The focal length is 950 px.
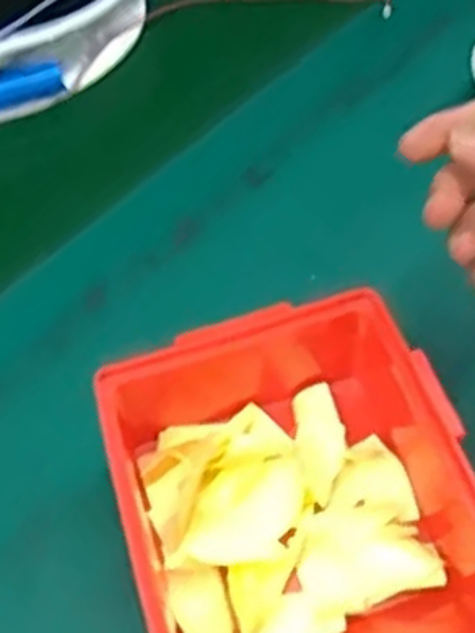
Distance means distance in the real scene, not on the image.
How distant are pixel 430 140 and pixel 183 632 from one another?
0.679 feet

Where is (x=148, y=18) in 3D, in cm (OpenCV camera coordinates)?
(-5.7, -19.2, 59.3)

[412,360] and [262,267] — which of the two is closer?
[412,360]

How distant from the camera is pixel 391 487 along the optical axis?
1.340 ft

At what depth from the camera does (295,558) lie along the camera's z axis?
1.291 feet

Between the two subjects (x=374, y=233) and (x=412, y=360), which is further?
(x=374, y=233)

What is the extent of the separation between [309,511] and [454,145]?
16.0 cm

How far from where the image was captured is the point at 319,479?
1.326 feet

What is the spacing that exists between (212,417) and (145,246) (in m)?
0.110

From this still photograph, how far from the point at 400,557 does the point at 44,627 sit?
143 millimetres

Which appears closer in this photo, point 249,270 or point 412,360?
point 412,360

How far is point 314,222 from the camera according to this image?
503 millimetres

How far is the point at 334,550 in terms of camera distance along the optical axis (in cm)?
39.6

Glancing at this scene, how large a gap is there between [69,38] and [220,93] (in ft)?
0.331

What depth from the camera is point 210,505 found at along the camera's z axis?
0.403 meters

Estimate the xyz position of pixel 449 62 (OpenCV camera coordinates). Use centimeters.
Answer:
(11.9, -14.2, 51.9)

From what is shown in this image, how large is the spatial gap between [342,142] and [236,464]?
0.621 feet

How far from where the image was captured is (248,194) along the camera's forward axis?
500mm

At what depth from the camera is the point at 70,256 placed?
49.0 cm

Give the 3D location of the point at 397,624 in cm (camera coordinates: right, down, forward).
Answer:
(6.0, 11.5, 37.9)

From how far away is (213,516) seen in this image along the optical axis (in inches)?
15.70
